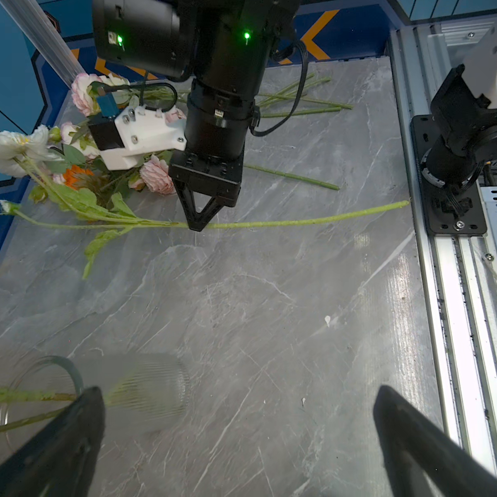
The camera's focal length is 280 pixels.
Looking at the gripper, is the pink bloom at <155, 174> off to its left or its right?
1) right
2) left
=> 2
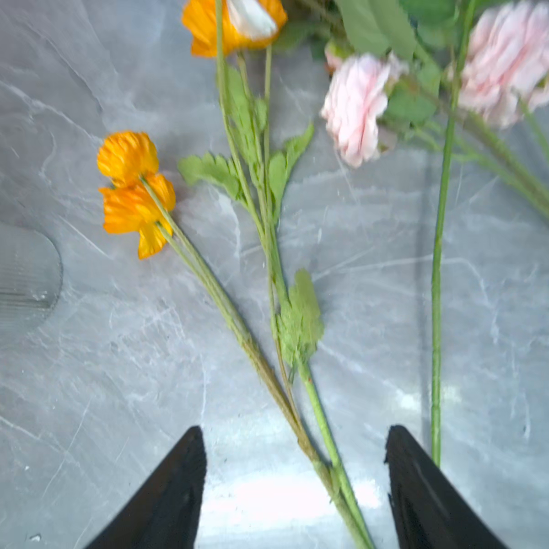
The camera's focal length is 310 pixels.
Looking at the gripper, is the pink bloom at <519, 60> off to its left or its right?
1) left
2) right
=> 2
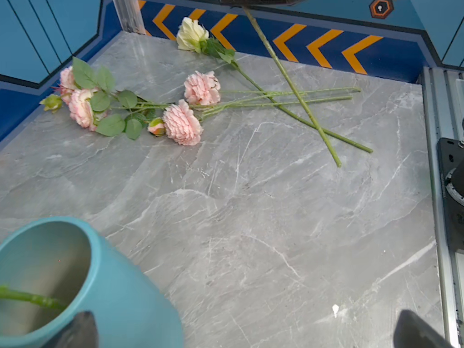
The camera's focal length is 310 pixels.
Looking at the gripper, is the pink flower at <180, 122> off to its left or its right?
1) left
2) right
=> 1
